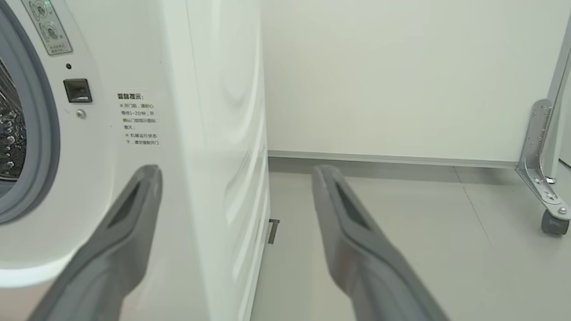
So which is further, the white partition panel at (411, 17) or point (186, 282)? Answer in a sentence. Of the white partition panel at (411, 17) and point (186, 282), the more distant from the viewpoint is the white partition panel at (411, 17).
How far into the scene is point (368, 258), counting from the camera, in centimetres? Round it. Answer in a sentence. From the lens, point (368, 258) is about 8 centimeters away.
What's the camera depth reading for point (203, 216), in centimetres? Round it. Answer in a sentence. Point (203, 216) is at a depth of 35 centimeters.
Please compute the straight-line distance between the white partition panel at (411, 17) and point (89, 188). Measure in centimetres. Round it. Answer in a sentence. In the real scene, the white partition panel at (411, 17) and point (89, 188) are separated by 72 centimeters, point to point.
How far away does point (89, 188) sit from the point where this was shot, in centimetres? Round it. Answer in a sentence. Looking through the camera, point (89, 188) is about 34 centimeters away.
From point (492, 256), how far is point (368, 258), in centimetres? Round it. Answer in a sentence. The estimated distance from point (368, 258) to point (492, 256) is 81 centimeters.
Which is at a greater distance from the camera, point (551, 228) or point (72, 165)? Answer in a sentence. Between point (551, 228) and point (72, 165), the more distant from the lens is point (551, 228).
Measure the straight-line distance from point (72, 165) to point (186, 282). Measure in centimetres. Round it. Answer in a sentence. The distance separating point (72, 165) and point (186, 282) is roughly 16 centimeters.
